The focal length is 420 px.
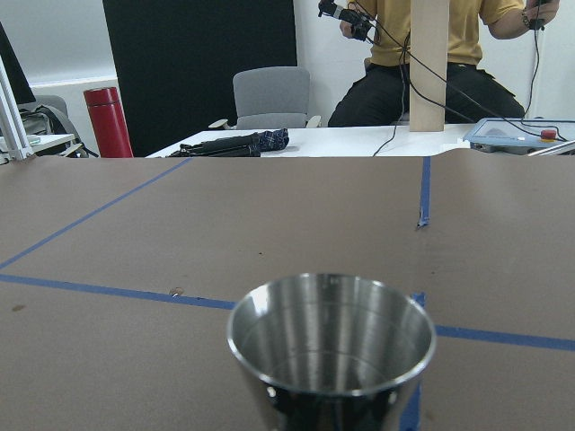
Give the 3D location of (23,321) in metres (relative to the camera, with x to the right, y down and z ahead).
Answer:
(-0.211, 0.083, 0.333)

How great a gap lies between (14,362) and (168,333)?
4.16 inches

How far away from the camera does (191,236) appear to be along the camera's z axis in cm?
44.9

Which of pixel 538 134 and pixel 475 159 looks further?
pixel 538 134

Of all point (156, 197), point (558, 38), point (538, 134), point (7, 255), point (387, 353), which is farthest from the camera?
point (558, 38)

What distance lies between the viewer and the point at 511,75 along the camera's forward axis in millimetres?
2186

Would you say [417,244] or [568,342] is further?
[417,244]

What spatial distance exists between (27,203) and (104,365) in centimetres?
44.0

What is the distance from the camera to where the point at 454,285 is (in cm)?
32.1

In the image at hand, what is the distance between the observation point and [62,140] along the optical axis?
5.535 feet

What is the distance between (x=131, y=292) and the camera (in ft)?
1.173

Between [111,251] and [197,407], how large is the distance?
247 mm

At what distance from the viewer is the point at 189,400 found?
24.3 centimetres

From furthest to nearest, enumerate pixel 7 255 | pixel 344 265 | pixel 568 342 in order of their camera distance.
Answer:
pixel 7 255 → pixel 344 265 → pixel 568 342

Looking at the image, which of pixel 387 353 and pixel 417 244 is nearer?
pixel 387 353

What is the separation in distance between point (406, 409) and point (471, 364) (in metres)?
0.054

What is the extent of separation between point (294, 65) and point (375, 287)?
2.301m

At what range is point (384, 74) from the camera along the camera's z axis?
4.938 ft

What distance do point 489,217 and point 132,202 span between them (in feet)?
1.441

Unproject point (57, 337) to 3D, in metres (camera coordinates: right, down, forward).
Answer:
(-0.172, 0.089, 0.310)

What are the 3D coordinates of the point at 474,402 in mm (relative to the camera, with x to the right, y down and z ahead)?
(99, 98, 222)

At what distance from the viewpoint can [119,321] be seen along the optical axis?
320 mm

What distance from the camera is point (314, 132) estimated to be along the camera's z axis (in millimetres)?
1320
